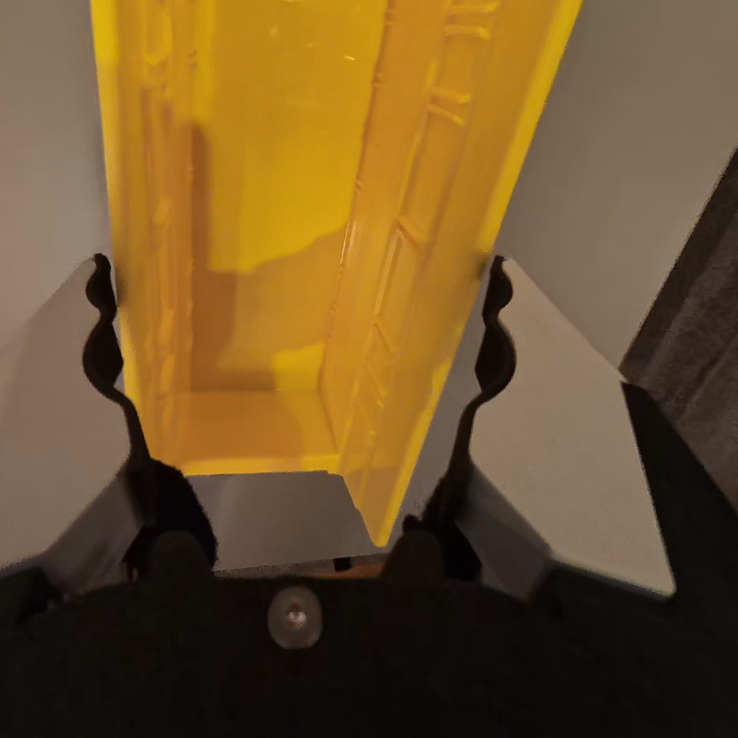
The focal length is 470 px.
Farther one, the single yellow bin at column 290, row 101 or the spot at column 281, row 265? spot at column 281, row 265
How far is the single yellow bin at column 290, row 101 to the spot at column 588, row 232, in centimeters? 18.3
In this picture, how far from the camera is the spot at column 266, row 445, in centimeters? 24.5
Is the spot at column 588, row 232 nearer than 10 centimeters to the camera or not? no
